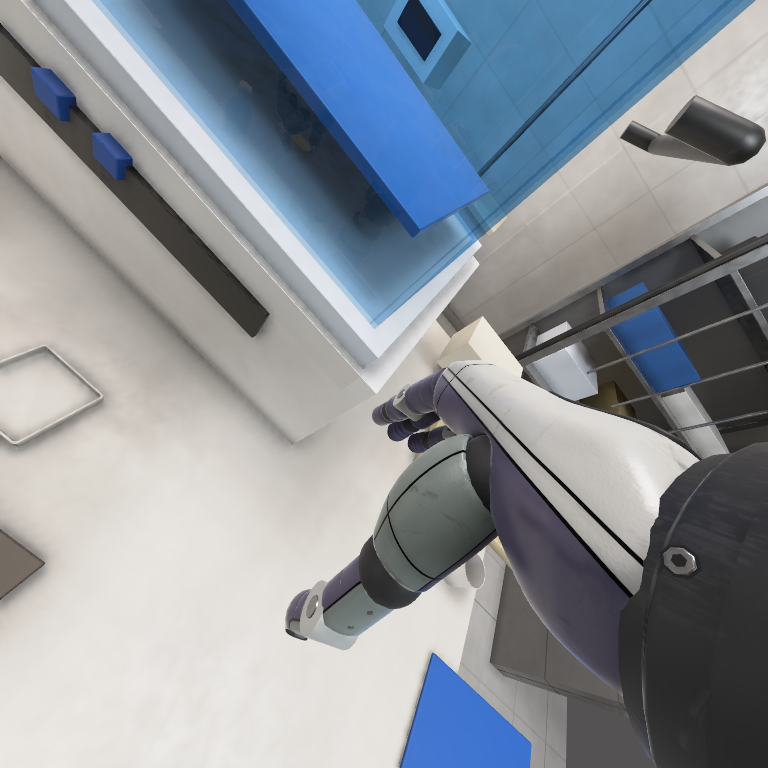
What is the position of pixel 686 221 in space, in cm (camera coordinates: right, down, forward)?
(177.8, -95.5, 176.7)

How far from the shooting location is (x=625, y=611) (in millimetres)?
44

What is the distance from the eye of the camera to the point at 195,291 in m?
0.444

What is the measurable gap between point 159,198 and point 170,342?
0.242 meters

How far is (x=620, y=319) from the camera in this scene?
3.660ft

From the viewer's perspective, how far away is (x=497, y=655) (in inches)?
63.42

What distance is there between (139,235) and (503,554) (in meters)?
1.023

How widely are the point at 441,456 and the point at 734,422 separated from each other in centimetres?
235.2

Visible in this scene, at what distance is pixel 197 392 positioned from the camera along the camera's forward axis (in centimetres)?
51.9

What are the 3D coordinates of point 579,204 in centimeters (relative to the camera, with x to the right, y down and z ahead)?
(126.0, -115.7, 193.7)

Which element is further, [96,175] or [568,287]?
[568,287]

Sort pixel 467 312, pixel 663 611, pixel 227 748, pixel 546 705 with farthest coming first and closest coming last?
pixel 467 312 > pixel 546 705 > pixel 227 748 > pixel 663 611

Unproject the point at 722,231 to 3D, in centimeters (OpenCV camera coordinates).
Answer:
(136.5, -61.5, 121.2)

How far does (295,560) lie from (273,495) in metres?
0.115

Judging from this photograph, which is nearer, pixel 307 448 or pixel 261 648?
pixel 261 648

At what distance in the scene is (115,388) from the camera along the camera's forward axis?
0.452 metres

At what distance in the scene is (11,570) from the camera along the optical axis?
1.059 ft

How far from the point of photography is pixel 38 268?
450 mm

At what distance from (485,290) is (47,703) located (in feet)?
8.968

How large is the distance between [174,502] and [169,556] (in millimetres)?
71

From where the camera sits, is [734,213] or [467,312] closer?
[734,213]

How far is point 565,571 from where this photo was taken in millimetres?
51

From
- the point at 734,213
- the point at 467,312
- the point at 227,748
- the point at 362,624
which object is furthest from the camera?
the point at 467,312
